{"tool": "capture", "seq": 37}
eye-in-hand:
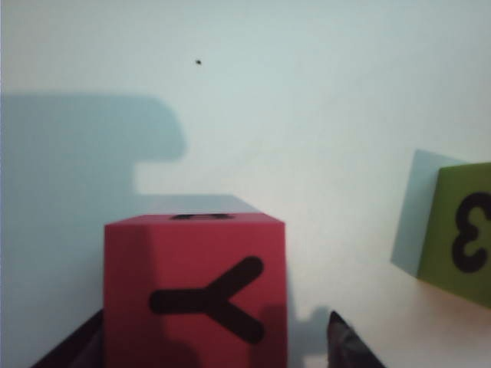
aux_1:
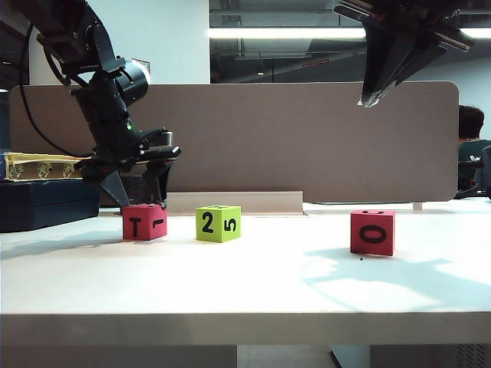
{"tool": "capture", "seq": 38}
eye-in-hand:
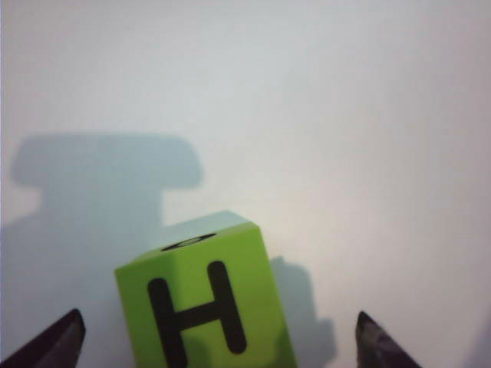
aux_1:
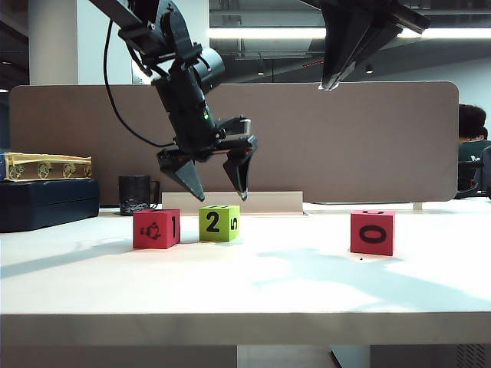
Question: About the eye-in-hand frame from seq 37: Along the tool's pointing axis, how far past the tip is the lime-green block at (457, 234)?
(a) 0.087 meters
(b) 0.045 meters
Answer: (b) 0.045 meters

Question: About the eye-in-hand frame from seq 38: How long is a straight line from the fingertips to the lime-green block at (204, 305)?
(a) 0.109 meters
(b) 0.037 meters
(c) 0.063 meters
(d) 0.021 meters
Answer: (d) 0.021 meters

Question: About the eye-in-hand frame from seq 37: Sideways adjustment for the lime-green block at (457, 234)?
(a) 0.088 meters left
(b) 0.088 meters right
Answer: (b) 0.088 meters right

